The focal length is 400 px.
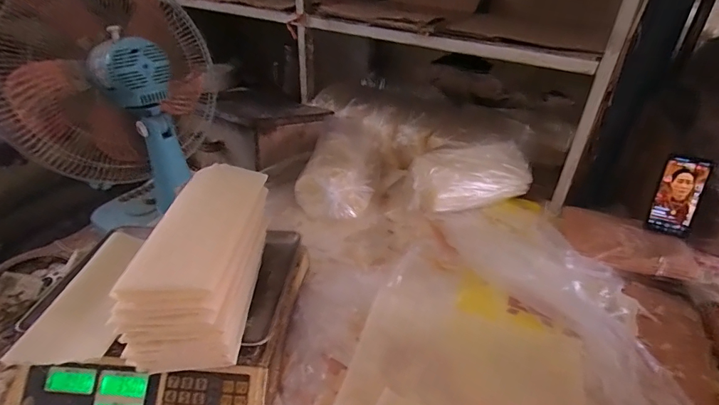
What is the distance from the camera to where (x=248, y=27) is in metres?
1.483

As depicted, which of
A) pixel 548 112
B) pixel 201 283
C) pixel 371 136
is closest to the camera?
pixel 201 283

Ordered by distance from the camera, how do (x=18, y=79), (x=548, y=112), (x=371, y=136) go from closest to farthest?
1. (x=18, y=79)
2. (x=371, y=136)
3. (x=548, y=112)

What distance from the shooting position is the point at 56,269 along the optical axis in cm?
78.3

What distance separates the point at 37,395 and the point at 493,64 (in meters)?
1.262

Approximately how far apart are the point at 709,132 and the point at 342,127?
76.1cm

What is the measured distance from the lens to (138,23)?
2.845 ft

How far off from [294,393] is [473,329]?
299mm

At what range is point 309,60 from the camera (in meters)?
1.133

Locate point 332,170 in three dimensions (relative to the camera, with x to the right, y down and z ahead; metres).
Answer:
(-0.058, -0.067, 0.848)

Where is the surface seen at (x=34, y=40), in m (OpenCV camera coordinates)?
(-0.550, -0.273, 0.680)

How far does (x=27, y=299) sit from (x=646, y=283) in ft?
3.565

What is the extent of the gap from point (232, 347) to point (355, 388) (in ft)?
0.653

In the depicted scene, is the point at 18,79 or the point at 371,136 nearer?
the point at 18,79

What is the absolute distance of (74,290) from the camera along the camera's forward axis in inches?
22.40

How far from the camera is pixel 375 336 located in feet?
2.087

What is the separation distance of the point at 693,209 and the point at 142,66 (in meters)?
1.045

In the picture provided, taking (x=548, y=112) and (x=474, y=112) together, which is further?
(x=548, y=112)

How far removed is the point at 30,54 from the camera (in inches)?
26.31

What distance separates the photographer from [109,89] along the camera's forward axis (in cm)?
71.2

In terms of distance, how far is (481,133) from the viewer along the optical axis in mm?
968

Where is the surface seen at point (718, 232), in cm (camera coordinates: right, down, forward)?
(66.2, 5.6, 74.1)
